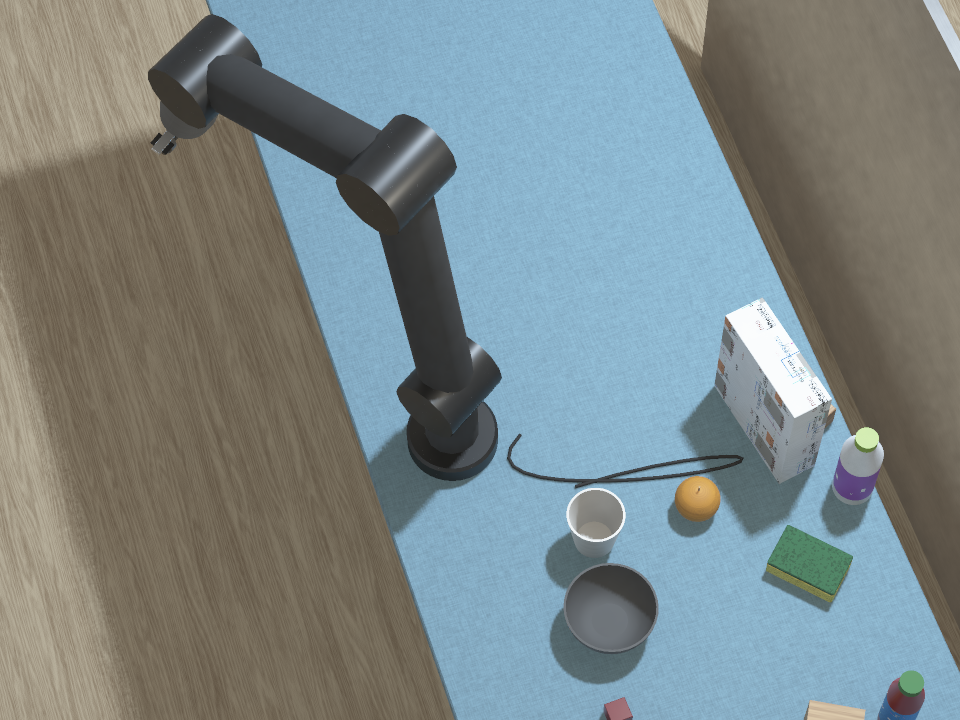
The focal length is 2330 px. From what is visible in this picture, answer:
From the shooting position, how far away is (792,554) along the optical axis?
10.009 ft

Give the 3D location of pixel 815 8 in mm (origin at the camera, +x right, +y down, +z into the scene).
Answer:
(532, -557, 3691)

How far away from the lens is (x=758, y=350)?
2.997 metres

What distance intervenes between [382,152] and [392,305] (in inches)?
27.09

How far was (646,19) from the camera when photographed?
348.7 centimetres

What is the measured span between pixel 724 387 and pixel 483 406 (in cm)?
32.9

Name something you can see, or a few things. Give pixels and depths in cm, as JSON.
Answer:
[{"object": "bowl", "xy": [610, 608], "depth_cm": 304.9}, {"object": "bottle", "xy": [903, 698], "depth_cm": 286.3}]

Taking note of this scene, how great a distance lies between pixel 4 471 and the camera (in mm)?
4092

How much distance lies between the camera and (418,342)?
287.7 cm

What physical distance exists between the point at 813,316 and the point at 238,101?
5.700ft

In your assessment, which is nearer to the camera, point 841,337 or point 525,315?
point 525,315

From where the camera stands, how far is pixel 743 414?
3.138 metres

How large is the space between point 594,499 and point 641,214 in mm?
482

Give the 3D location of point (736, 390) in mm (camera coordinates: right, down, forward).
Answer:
(344, 41, 3119)

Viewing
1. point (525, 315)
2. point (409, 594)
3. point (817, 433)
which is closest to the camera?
point (817, 433)

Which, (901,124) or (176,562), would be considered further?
(176,562)

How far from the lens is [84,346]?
4205mm

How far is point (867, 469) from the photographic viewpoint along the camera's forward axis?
3.020 metres
